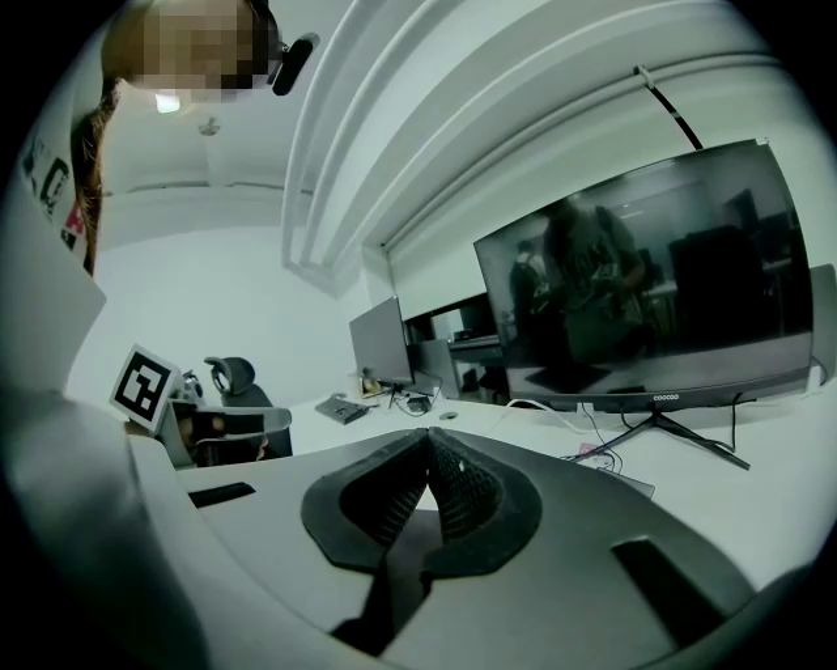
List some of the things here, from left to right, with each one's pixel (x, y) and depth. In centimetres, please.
black keyboard: [341, 411], 82.0 cm
black computer monitor: [379, 347], 92.0 cm

